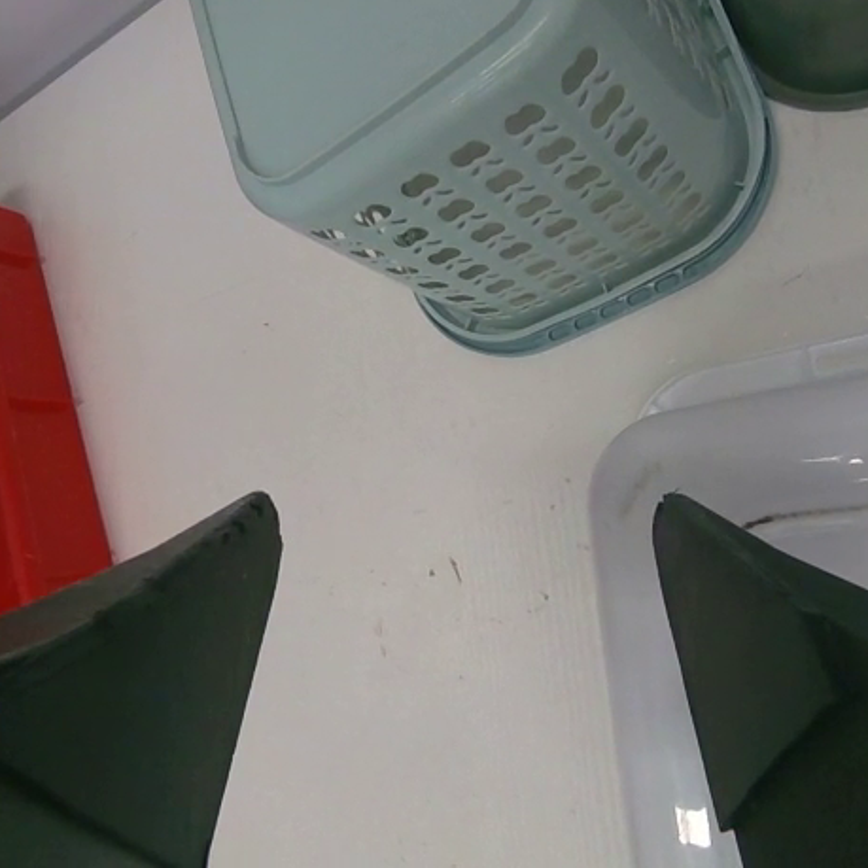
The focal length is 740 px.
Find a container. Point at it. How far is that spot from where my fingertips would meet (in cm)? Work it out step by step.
Where the fingertips would meet: pixel (466, 506), depth ≈ 14.9 cm
Container: pixel (532, 138), depth ≈ 25.0 cm
Ahead = object depth - fingertip depth = 25.0 - 14.9 = 10.1 cm
Right of the fingertips ≈ 2.1 cm
Down from the fingertips ≈ -11.3 cm
Straight-line distance = √(ahead² + right² + down²) = √(10.1² + 2.1² + (-11.3)²) = 15.3 cm
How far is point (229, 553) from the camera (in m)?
0.12
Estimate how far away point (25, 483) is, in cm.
53.6
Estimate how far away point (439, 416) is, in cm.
42.8
